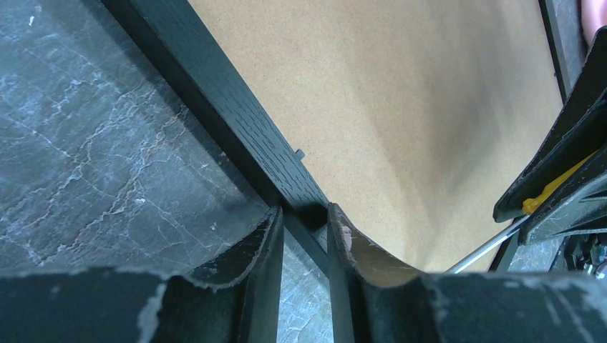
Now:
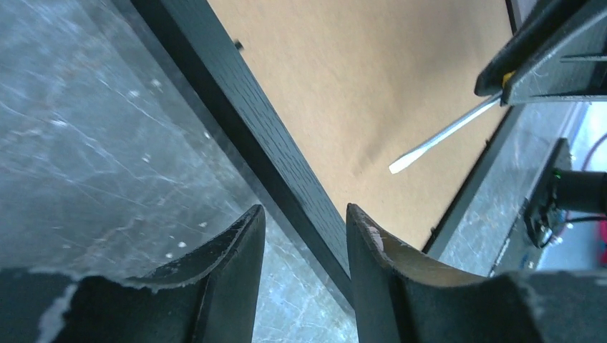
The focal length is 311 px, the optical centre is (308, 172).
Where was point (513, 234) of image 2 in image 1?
[553, 271]
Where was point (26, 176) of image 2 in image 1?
[110, 253]
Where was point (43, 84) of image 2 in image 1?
[128, 165]
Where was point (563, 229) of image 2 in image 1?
[604, 265]
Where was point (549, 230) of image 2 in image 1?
[591, 267]
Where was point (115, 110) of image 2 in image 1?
[188, 183]
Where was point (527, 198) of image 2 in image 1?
[567, 235]
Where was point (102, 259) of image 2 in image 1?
hidden
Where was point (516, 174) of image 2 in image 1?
hidden
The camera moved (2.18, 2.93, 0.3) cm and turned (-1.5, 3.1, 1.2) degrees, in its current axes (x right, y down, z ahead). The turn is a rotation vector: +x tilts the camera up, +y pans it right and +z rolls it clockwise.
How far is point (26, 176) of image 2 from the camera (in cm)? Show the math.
Match in image 1: (110, 253)
Lens distortion: small
With the camera's turn undone = (110, 253) rotated by (1.5, -3.1, -1.2) degrees = (89, 252)
Disparity in y = 252 - 176 = 76 px
Pixels from centre = 252 - 172 = 80 px
Depth = (focal length × move down - pixels from centre × move ahead) / disparity = (311 × 2.93 - 80 × 0.3) / 76 = (911.23 - 24) / 76 = 887.23 / 76 = 11.7 cm
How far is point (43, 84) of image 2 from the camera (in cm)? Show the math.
Match in image 1: (128, 165)
Lens distortion: small
With the camera's turn undone = (128, 165) rotated by (1.5, -3.1, -1.2) degrees = (104, 161)
Disparity in y = 161 - 84 = 77 px
Pixels from centre = 161 - 172 = -11 px
Depth = (focal length × move down - pixels from centre × move ahead) / disparity = (311 × 2.93 - (-11) × 0.3) / 77 = (911.23 - (-3.3)) / 77 = 914.53 / 77 = 11.9 cm
